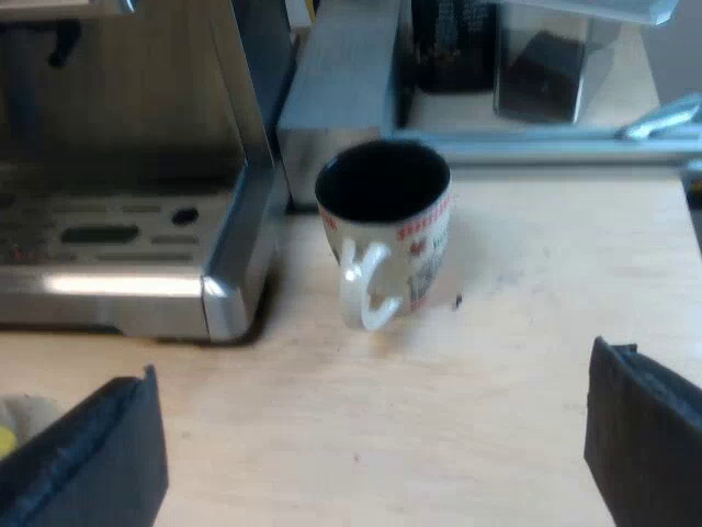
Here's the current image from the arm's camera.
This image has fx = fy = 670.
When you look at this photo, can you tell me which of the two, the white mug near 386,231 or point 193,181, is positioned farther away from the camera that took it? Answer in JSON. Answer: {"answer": "point 193,181"}
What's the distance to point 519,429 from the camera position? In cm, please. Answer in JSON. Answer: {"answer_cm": 38.8}
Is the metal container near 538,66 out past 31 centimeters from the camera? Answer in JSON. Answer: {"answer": true}
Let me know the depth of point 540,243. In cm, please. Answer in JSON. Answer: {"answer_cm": 49.2}
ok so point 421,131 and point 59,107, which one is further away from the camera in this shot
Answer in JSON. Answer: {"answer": "point 421,131"}
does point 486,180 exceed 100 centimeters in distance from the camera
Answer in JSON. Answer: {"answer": false}
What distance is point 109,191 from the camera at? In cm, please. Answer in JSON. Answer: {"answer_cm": 49.3}
